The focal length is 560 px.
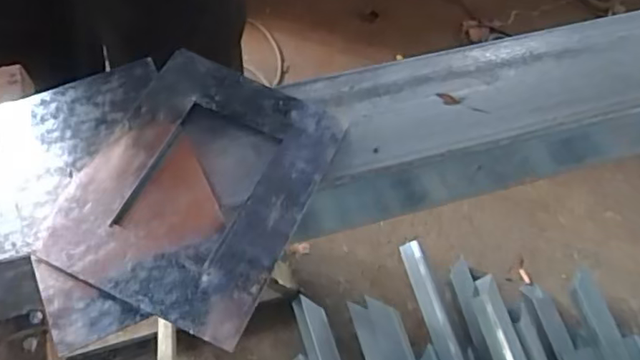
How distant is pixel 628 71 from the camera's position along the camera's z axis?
38.0 cm

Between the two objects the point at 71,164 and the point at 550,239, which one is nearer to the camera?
the point at 71,164

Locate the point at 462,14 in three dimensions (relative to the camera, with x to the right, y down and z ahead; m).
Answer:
(0.386, -0.447, 1.515)

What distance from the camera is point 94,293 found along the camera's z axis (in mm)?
284

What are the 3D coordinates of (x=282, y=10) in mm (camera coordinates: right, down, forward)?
(-100, -450, 1479)

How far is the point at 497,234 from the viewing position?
1197 mm

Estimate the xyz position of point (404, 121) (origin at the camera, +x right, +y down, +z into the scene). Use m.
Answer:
(0.052, -0.036, 0.344)

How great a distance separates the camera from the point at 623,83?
0.374 meters

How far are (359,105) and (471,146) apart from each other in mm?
73

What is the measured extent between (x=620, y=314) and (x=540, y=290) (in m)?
0.161

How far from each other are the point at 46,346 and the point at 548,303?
3.218 feet

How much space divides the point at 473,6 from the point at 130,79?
1.362 metres

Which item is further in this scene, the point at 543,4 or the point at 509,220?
the point at 543,4

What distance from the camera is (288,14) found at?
1.486 metres

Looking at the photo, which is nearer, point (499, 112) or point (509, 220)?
point (499, 112)

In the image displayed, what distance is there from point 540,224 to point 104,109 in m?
1.066

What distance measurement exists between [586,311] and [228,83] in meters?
0.960

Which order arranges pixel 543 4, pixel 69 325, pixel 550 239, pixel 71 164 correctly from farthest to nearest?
1. pixel 543 4
2. pixel 550 239
3. pixel 71 164
4. pixel 69 325

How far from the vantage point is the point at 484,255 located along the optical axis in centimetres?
117.9

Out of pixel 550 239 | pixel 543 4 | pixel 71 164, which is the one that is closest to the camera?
pixel 71 164

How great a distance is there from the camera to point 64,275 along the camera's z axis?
286mm

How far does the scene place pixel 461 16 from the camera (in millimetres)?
1514

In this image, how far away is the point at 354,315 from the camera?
3.279 ft
